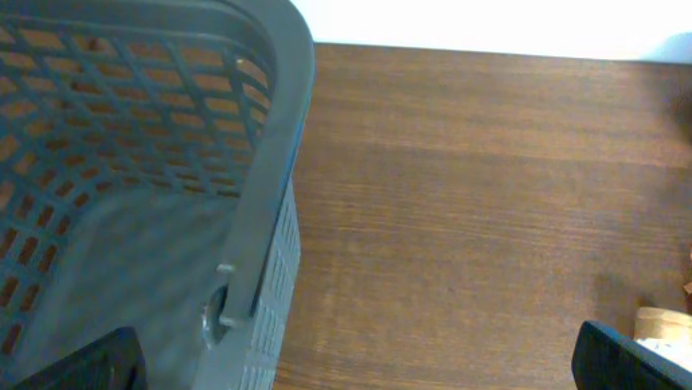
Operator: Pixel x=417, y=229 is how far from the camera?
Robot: approximately 461 mm
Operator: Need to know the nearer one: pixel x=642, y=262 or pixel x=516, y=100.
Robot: pixel x=642, y=262
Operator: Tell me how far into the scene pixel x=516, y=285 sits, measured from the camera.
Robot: approximately 429 mm
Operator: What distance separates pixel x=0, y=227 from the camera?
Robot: approximately 371 mm
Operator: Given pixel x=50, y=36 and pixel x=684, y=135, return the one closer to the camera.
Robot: pixel x=50, y=36
